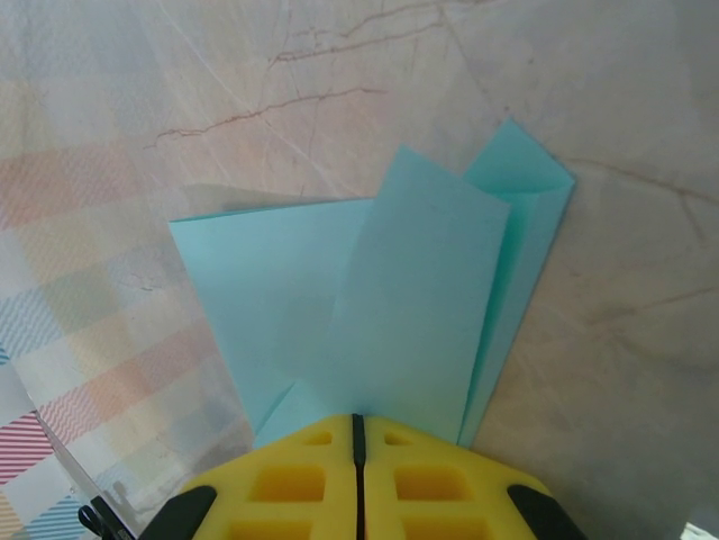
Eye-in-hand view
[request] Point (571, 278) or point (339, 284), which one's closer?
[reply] point (571, 278)
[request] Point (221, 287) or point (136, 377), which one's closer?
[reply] point (221, 287)
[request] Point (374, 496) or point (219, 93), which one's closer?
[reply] point (374, 496)
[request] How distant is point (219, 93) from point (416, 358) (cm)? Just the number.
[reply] 5.9
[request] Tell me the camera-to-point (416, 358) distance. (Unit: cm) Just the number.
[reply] 7.3
